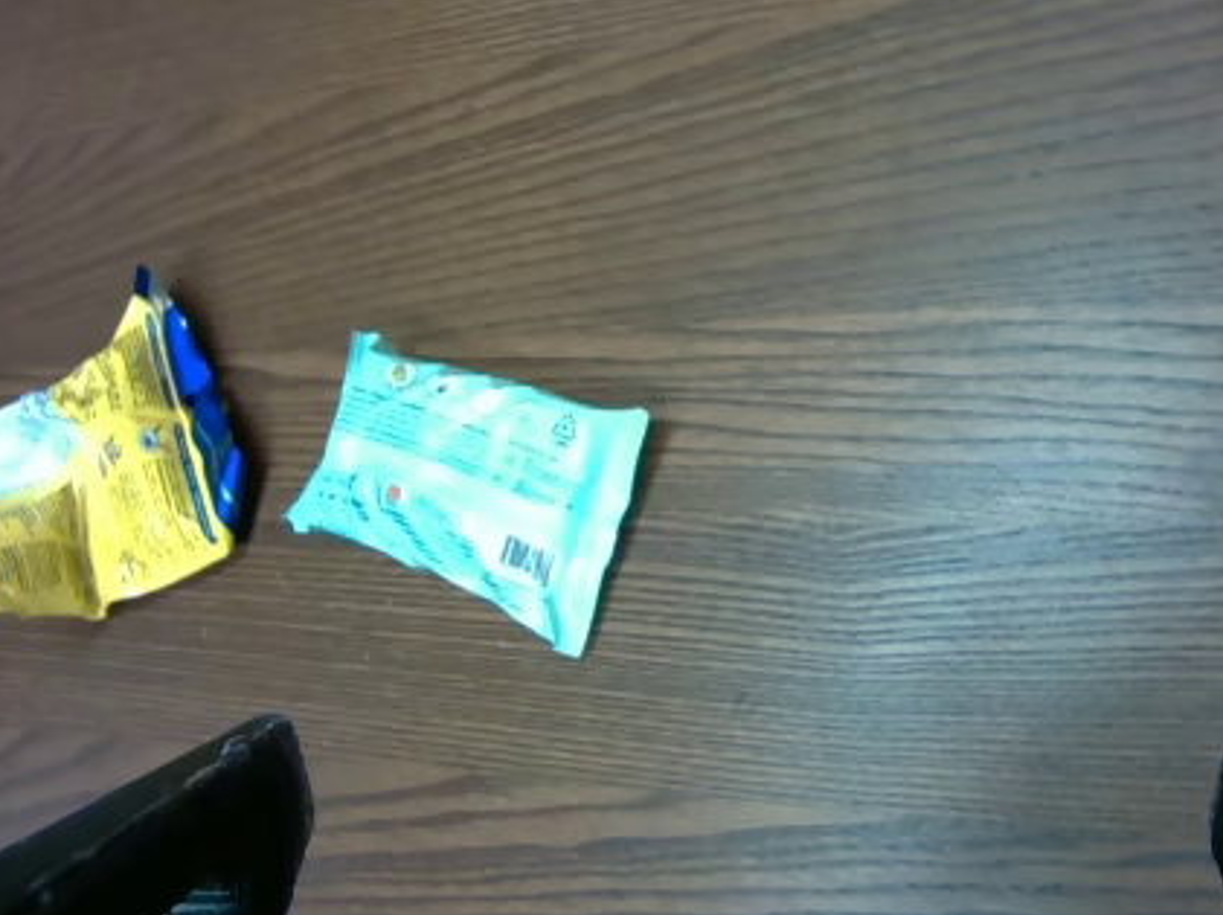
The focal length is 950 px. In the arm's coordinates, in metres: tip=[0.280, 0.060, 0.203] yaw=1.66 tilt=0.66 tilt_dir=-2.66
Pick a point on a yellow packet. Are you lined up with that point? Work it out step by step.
Yellow packet: pixel (56, 506)
Where the gripper would land if it went straight down: (952, 651)
Gap right in the image ≈ -0.376 m
Gap up in the image ≈ 0.053 m
Image right, in the arm's axes = (cos(yaw), sin(yaw)) = (cos(1.66), sin(1.66)) = (-0.089, 0.996)
Image up, in the arm's axes = (-sin(yaw), cos(yaw)) = (-0.996, -0.089)
Move = gap right · image right + gap up · image up = -0.376 · (-0.089, 0.996) + 0.053 · (-0.996, -0.089) = (-0.019, -0.379) m
New position = tip + move = (0.280, 0.060) + (-0.019, -0.379) = (0.261, -0.319) m
Distance to move = √((-0.019)² + (-0.379)²) = 0.379 m
Lined up (within 0.02 m)? 0.379 ≥ 0.02, so no
